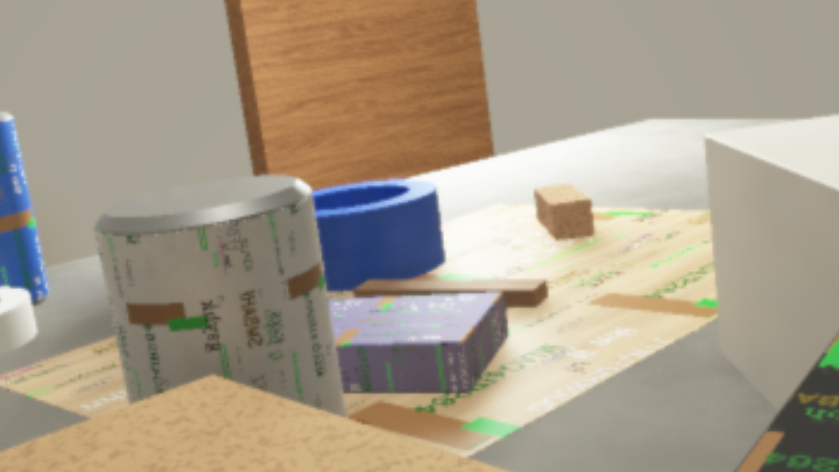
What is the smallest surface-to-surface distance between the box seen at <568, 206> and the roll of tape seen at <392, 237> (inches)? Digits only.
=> 3
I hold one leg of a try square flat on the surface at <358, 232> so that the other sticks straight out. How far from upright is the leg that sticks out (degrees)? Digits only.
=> 90
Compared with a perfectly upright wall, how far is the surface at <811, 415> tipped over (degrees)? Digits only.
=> 90
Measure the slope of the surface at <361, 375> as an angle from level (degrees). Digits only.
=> 90
